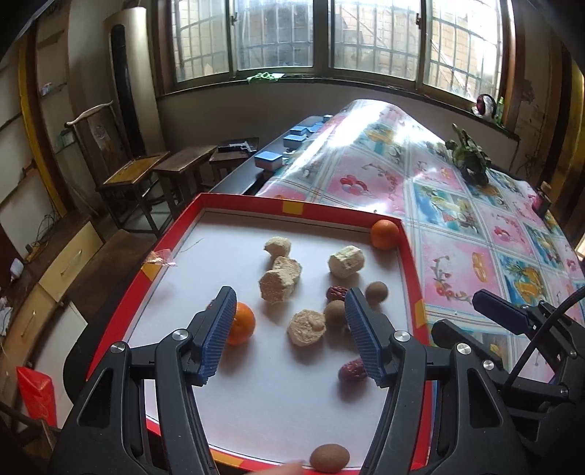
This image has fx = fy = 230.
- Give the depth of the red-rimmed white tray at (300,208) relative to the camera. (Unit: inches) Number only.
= 10.7
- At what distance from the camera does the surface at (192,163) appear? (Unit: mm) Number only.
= 1142
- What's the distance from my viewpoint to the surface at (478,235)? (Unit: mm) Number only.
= 269
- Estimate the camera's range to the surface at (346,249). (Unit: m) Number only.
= 0.216
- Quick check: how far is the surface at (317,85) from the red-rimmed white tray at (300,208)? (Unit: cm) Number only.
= 122.9
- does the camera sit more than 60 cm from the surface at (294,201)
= No.
